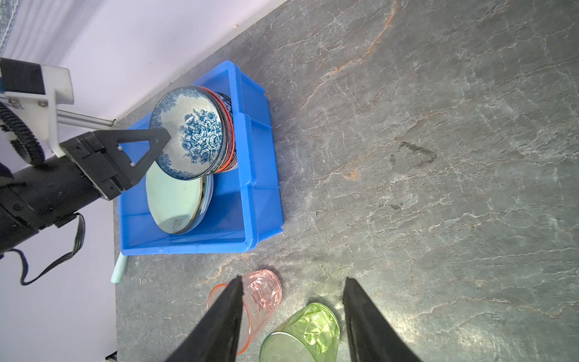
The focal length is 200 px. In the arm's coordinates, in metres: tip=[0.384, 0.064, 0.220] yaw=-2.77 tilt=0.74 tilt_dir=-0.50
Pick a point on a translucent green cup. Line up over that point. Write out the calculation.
Translucent green cup: at (304, 340)
Going straight down, the gripper lands at: (368, 225)
Offset right in the picture ~ -0.057 m
Offset up in the picture ~ -0.110 m
Picture right, in the arm's axes = (cos(yaw), sin(yaw)) = (cos(-2.77), sin(-2.77)) = (-0.932, -0.363)
Picture up, in the arm's axes = (-sin(yaw), cos(yaw)) = (0.363, -0.932)
Move = offset right * picture right + offset up * picture up = -0.057 * (-0.932, -0.363) + (-0.110) * (0.363, -0.932) = (0.013, 0.123) m
Goal = tip + move = (0.384, 0.064) + (0.013, 0.123) = (0.397, 0.187) m
Distance to move = sqrt(0.013**2 + 0.123**2) = 0.124 m
Lined up to begin with (within 0.02 m)? 0.124 >= 0.02, so no
